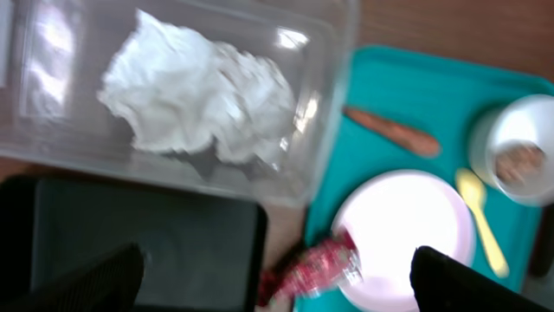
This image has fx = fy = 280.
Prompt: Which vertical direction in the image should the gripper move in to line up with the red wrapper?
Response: Down.

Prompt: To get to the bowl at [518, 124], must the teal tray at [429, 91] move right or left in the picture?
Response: Right.

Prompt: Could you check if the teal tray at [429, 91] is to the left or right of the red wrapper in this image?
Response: Right.

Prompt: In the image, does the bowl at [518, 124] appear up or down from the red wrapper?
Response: Up.

